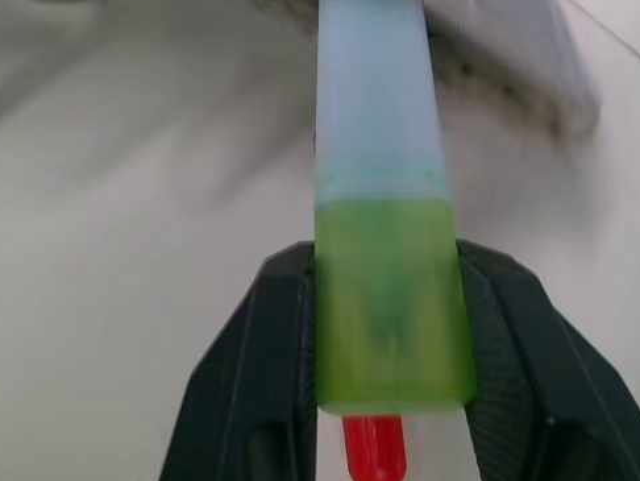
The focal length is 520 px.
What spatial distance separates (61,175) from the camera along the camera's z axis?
0.610 feet

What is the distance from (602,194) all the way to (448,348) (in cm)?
16.3

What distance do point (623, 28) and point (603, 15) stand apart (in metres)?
0.012

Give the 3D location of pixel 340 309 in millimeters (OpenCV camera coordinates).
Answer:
(3, 10, 81)

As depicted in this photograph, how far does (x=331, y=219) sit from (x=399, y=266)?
0.046 feet

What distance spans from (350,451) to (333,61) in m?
0.100

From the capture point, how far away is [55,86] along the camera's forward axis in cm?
20.0

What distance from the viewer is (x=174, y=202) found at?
0.186m

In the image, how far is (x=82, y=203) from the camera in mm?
182

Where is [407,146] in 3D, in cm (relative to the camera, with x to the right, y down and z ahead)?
(1.6, -1.7, 9.3)

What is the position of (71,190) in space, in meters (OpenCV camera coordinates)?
(-0.087, -0.018, 0.184)

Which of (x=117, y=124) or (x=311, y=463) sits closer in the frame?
(x=311, y=463)

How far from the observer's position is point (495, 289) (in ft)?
0.242

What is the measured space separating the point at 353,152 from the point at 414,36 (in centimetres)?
3.0

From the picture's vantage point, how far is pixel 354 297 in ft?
0.266

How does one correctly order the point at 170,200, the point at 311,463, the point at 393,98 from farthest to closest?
the point at 170,200 → the point at 393,98 → the point at 311,463

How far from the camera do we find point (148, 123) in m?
0.198

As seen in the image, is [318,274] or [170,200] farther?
[170,200]

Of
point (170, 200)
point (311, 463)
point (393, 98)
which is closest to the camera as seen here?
point (311, 463)

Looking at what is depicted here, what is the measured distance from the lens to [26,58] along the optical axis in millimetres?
203

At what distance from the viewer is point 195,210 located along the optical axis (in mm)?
185

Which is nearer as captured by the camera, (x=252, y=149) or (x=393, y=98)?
(x=393, y=98)
